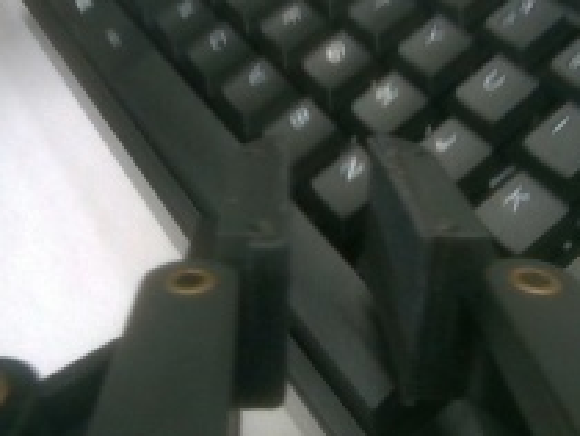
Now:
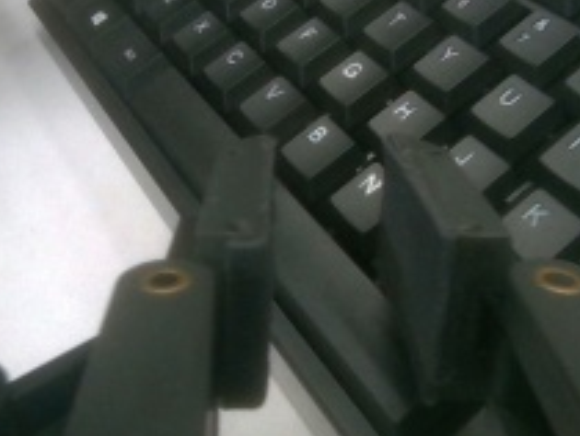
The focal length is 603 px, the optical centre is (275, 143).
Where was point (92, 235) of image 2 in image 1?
[76, 221]
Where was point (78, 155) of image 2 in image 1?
[63, 140]
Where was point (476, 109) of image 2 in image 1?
[460, 91]
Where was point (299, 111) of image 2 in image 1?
[282, 95]
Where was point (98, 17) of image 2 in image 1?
[82, 0]
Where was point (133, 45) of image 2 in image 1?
[117, 28]
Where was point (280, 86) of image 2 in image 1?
[261, 68]
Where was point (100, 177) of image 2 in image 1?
[84, 163]
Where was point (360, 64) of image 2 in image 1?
[344, 49]
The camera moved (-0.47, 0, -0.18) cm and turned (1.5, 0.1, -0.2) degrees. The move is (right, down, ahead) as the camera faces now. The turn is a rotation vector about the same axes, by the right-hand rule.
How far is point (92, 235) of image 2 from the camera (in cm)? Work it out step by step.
Same point in image 1: (76, 221)
Lens distortion: small
With the camera's turn undone = (76, 221) rotated by (-1.5, -0.1, 0.2) degrees = (74, 236)
Disparity in x = 74 − 92 = -18 px
Pixels from centre = 74 − 275 = -201 px
Depth = (focal length × move right − pixels from centre × move ahead) / disparity = (603 × (-0.47) − (-201) × (-0.18)) / (-18) = (-283.41 − 36.18) / (-18) = -319.59 / (-18) = 17.8 cm
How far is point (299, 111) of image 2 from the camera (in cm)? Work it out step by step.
Same point in image 1: (282, 95)
Lens distortion: small
With the camera's turn undone = (282, 95) rotated by (-1.5, -0.1, 0.2) degrees = (281, 111)
Disparity in x = 281 − 299 = -18 px
Pixels from centre = 281 − 275 = 6 px
Depth = (focal length × move right − pixels from centre × move ahead) / disparity = (603 × (-0.47) − 6 × (-0.18)) / (-18) = (-283.41 − (-1.08)) / (-18) = -282.33 / (-18) = 15.7 cm
